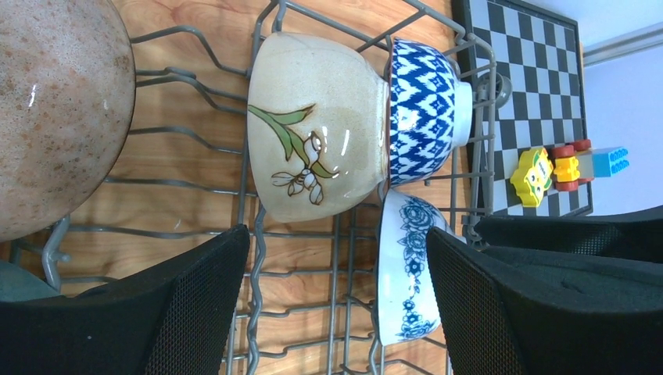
Prompt: Would the beige flowered bowl seen at (313, 124) remain out ahead of the end effector after it moves 2 centimeters forward?
Response: yes

Prompt: aim check on the beige flowered bowl seen at (313, 124), tolerance 1.2 centimeters
Response: no

